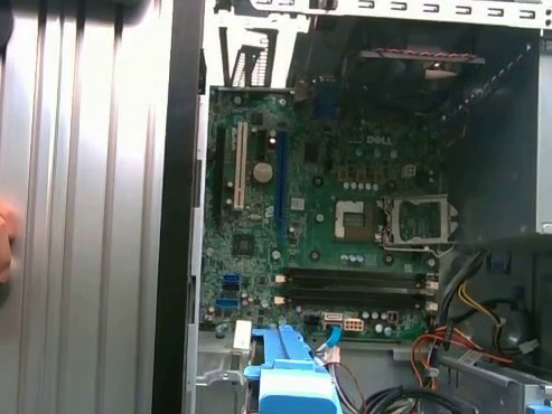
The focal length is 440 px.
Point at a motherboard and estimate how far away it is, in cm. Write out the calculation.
Location: (329, 225)
Edges: (321, 329), (336, 95)
Size in pixels = sqrt((336 - 321)**2 + (329 - 95)**2) = 234 px
Actual size ~ 22.6 cm
Distance from the camera = focal length * actual size / size in pixels = 440 * 22.6 / 234 = 42.5 cm
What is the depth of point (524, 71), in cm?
32.7
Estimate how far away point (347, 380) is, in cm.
44.4
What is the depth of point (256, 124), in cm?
44.2
